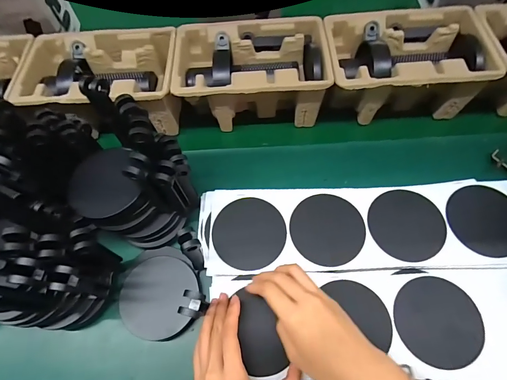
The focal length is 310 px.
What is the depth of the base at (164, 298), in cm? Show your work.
Edges: (164, 246), (164, 340)
Actual span ≈ 12.1 cm
Span in the image = 340 - 246 = 94 px
Depth = focal length * actual span / span in the image = 310 * 12.1 / 94 = 39.9 cm
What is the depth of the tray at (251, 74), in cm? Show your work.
Edges: (171, 77), (333, 77)
Actual span ≈ 26.0 cm
Span in the image = 333 - 171 = 162 px
Depth = focal length * actual span / span in the image = 310 * 26.0 / 162 = 49.8 cm
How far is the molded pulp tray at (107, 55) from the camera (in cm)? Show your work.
Edges: (6, 98), (181, 99)
Actual span ≈ 28.2 cm
Span in the image = sqrt((181 - 6)^2 + (99 - 98)^2) = 175 px
Depth = focal length * actual span / span in the image = 310 * 28.2 / 175 = 50.0 cm
